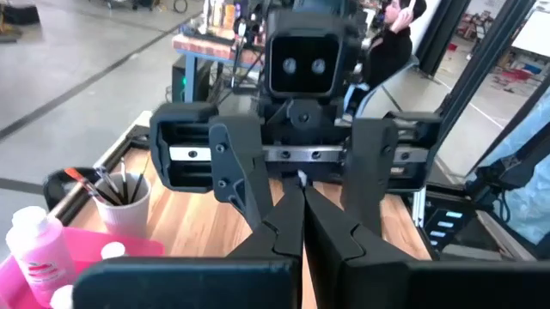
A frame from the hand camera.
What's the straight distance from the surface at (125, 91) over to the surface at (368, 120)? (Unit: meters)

3.04

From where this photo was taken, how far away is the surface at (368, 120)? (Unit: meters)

0.17

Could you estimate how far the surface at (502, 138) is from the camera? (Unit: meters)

2.34

